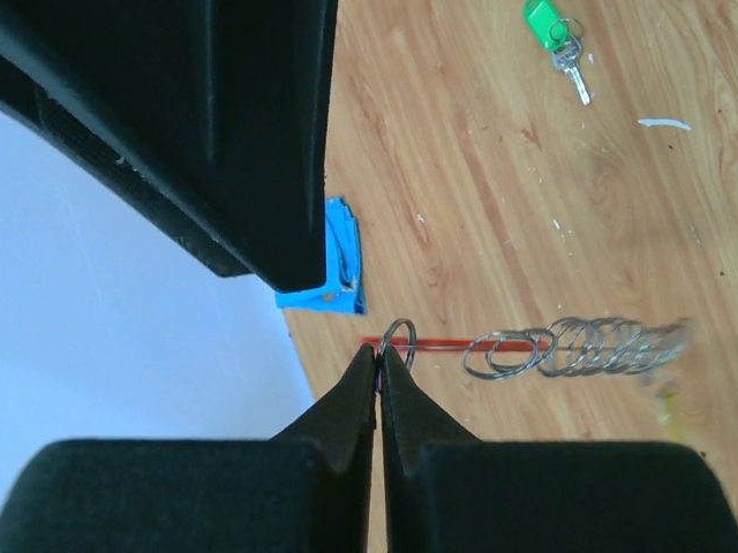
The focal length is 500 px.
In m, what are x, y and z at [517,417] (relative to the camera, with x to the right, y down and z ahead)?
(0.145, 0.138, 0.482)

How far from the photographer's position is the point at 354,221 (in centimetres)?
59.6

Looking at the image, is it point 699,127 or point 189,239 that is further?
point 699,127

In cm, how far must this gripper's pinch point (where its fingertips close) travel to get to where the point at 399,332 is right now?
44.0

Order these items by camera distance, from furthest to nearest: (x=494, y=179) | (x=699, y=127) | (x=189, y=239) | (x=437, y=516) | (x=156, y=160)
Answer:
(x=494, y=179), (x=699, y=127), (x=189, y=239), (x=156, y=160), (x=437, y=516)

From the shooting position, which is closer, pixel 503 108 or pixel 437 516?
pixel 437 516

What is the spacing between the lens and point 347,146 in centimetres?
58.0

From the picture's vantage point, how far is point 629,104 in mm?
341

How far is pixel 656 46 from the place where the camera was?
32.0cm

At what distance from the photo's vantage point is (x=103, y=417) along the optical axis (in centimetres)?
64.3

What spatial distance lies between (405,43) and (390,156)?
0.11m

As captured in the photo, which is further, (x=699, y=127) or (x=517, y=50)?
(x=517, y=50)

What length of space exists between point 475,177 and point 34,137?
2.003 ft

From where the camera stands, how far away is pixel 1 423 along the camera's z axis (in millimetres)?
587

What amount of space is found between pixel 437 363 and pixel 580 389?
0.17m

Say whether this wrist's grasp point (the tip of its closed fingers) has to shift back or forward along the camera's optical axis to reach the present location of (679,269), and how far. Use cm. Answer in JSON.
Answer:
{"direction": "forward", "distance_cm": 19.1}

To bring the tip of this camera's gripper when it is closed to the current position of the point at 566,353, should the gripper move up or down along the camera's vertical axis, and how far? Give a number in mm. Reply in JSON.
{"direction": "down", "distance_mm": 45}

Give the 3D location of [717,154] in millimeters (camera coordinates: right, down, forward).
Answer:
(222, -77, 308)

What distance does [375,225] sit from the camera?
0.58 m

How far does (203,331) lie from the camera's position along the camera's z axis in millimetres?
742

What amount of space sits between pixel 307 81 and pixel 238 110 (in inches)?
0.64

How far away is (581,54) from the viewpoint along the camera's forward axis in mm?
357

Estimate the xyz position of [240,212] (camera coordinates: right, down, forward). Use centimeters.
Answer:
(-2.7, -1.3, 10.4)

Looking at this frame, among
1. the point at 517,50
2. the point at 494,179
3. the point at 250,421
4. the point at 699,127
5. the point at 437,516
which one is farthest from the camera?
the point at 250,421

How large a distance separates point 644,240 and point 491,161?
0.14 metres

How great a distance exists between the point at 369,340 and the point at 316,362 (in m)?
0.15

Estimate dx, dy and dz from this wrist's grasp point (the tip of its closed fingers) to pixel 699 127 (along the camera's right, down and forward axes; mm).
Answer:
(209, -116, 163)
